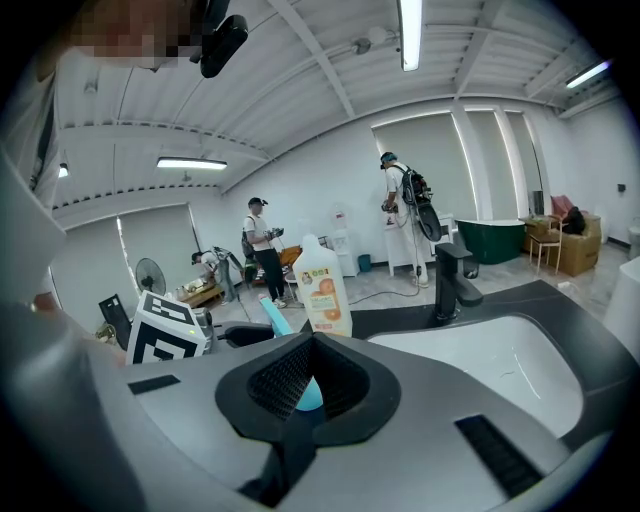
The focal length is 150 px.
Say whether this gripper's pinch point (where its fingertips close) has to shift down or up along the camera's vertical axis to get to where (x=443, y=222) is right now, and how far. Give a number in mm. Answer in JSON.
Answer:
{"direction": "up", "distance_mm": 498}

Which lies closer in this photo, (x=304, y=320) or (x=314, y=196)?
(x=304, y=320)

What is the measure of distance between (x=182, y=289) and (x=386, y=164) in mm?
4086

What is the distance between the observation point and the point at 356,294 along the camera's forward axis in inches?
79.18

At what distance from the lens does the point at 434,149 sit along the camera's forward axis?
1.79 m

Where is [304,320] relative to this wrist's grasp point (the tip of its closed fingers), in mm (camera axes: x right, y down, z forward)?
(-165, 718, 1620)

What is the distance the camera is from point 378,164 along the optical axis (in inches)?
85.43

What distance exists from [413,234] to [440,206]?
113.3cm

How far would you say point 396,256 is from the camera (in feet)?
6.79

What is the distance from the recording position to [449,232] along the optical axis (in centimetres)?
164.9

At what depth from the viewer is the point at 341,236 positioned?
2415 millimetres

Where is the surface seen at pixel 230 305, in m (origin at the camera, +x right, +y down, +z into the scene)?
(-1.732, 0.969, 2.653)

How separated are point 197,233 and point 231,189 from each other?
1398mm

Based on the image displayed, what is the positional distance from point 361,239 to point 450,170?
1941mm

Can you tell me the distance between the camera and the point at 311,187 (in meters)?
2.69

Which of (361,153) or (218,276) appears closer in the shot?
(361,153)

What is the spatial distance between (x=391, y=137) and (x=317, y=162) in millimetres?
1354

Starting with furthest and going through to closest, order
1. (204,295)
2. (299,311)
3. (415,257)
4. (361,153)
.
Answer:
(204,295), (361,153), (299,311), (415,257)

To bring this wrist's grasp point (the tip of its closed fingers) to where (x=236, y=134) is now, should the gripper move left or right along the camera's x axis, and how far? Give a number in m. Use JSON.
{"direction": "left", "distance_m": 1.265}

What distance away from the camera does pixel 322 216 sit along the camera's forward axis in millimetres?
2788

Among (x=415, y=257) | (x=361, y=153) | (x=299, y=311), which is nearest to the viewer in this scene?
(x=415, y=257)

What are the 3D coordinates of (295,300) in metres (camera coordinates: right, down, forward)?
(-0.354, 0.674, 2.231)

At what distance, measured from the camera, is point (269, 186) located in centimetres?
298.5

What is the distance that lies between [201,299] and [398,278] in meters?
3.51

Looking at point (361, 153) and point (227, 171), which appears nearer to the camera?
point (361, 153)

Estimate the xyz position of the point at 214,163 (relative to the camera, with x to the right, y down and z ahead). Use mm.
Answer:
(-1624, -1444, 1866)

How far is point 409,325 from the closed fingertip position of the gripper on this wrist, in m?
0.36
